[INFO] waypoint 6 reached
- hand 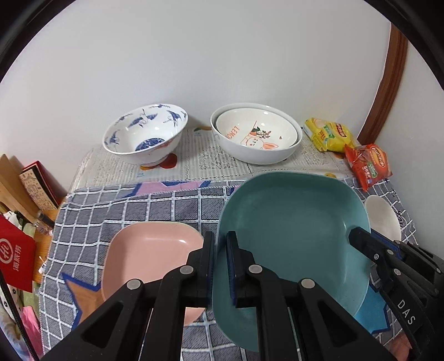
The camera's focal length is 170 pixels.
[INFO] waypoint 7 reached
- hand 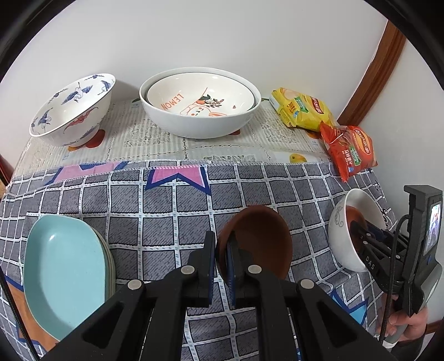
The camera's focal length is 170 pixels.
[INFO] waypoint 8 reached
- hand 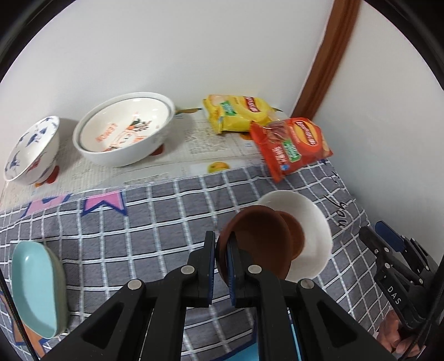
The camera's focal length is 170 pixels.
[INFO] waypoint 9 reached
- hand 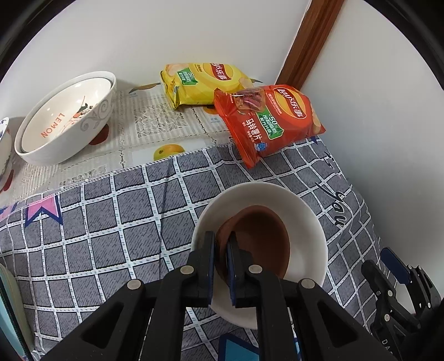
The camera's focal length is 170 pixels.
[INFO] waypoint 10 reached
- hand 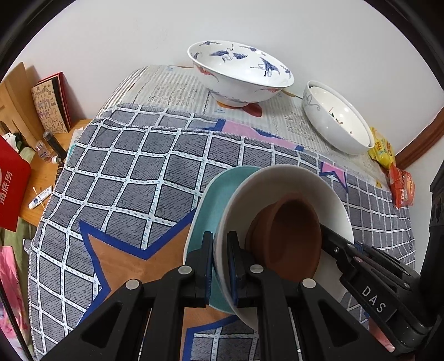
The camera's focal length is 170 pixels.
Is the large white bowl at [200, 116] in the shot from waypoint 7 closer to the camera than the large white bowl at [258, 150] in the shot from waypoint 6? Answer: Yes
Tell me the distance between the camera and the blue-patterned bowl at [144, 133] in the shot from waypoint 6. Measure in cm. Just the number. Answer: 36.5
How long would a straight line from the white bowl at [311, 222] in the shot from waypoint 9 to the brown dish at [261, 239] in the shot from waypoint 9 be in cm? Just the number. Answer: 5.8
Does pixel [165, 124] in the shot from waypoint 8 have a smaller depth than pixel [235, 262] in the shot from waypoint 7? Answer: No
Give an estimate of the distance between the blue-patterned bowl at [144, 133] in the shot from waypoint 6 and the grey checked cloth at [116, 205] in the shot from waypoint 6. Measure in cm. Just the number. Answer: 19.6
